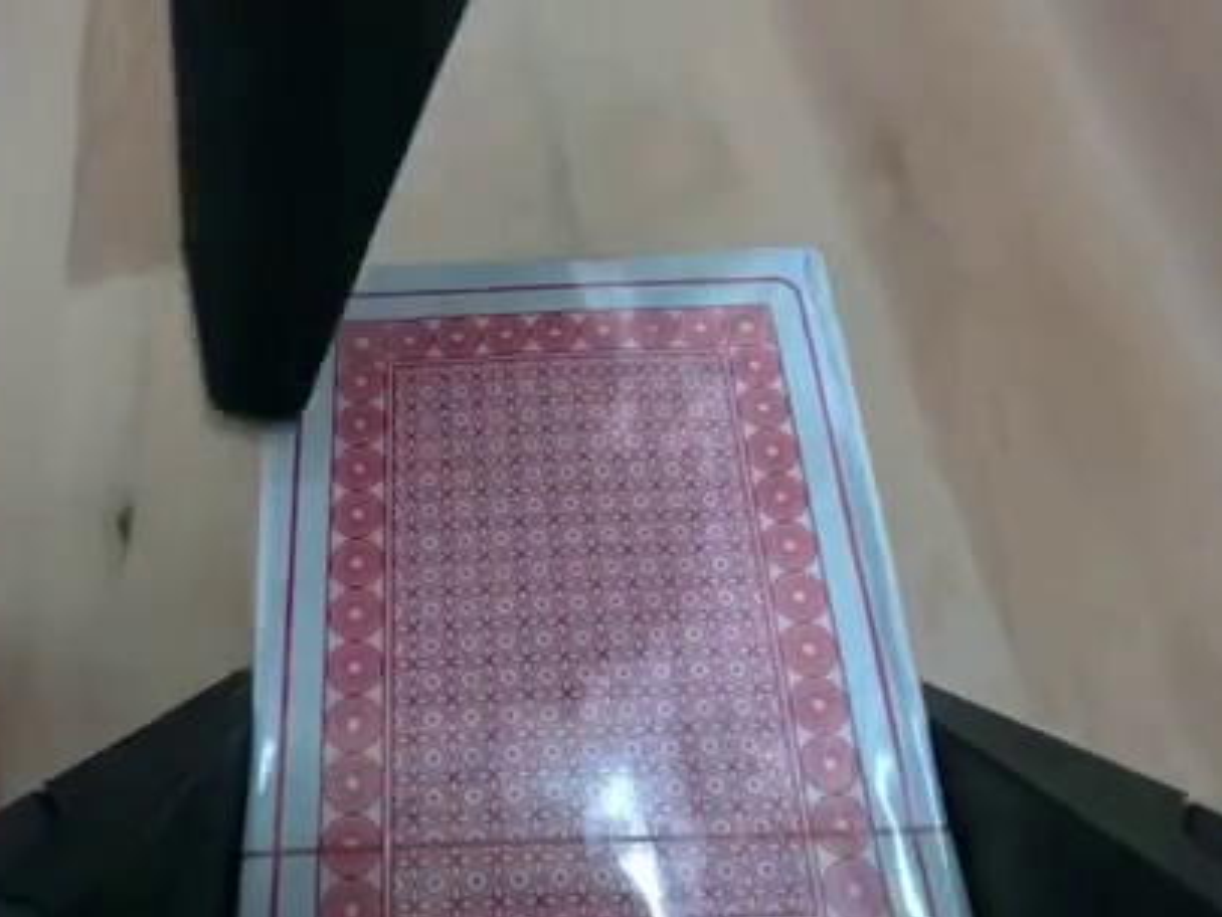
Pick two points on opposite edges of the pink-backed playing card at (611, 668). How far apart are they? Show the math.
Real span ~ 6.4 cm
Edges: (254, 668), (912, 668)
Span in pixels = 912 - 254 = 658 px
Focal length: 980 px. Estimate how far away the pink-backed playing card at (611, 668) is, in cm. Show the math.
Depth = focal length * real span / span in pixels = 980 * 6.4 / 658 = 9.5 cm
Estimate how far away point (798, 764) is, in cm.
8.9
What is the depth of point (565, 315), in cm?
11.3
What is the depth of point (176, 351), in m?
0.16
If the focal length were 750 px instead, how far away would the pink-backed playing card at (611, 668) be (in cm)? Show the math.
Depth = focal length * real span / span in pixels = 750 * 6.4 / 658 = 7.3 cm
